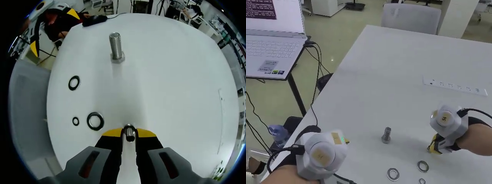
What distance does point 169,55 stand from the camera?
0.578ft

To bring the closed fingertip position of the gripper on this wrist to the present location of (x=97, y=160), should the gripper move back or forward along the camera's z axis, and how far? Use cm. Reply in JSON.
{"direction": "back", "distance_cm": 8.4}

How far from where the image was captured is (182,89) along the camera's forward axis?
15.2 centimetres

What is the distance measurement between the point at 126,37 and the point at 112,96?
174 millimetres

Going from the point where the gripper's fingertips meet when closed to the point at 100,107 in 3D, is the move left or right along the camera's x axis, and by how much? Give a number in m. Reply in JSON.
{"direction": "left", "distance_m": 0.051}

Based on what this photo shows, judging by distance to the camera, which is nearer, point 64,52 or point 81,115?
point 81,115

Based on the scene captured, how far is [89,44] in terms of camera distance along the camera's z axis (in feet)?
0.625

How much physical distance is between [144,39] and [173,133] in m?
0.248

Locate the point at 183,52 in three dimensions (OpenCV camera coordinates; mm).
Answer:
(179, -131, 183)

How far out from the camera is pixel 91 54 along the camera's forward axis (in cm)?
17.9

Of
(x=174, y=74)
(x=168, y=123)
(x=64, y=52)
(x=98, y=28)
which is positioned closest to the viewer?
(x=168, y=123)

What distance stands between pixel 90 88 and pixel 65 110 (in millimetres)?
82

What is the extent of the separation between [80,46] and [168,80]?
265 mm

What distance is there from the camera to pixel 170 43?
0.624 feet

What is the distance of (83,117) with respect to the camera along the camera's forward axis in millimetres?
140

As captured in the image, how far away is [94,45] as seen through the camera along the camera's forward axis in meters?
0.189

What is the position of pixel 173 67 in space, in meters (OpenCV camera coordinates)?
(0.117, -0.065, 0.167)

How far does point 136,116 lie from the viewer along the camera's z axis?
14.0 cm

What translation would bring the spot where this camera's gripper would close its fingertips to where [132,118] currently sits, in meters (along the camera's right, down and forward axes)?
(0.008, -0.017, 0.014)

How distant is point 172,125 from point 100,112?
141 mm

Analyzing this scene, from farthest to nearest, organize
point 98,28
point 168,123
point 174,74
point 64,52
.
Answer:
point 98,28 → point 64,52 → point 174,74 → point 168,123

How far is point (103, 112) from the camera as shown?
143mm

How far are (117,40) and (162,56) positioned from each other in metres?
0.121

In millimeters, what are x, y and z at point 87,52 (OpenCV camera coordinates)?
(-105, -113, 183)

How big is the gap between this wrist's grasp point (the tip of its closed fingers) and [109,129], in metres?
0.035

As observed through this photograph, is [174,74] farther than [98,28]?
No
